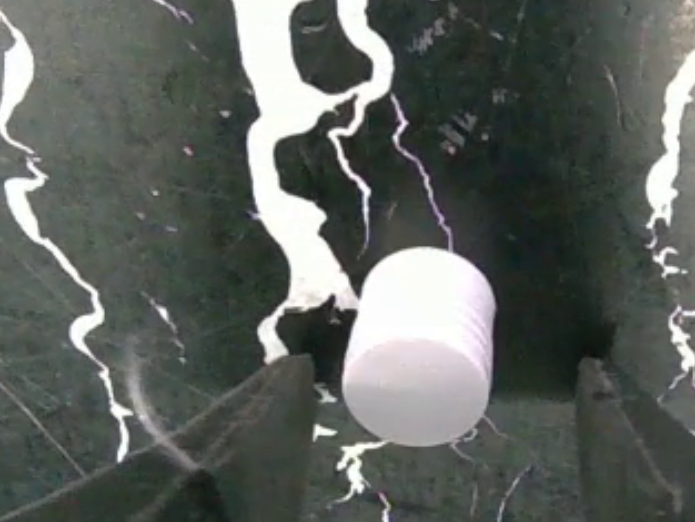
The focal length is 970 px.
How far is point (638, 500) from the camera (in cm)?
9.2
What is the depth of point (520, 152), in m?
0.131
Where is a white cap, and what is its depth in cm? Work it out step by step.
Location: (420, 356)
Endpoints: (407, 445), (435, 249)
Size in pixels = √((435 - 407)² + (445 - 249)²) = 198 px
Actual size ≈ 2.8 cm
Depth = focal length · actual size / size in pixels = 970 · 2.8 / 198 = 13.7 cm
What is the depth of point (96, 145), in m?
0.131
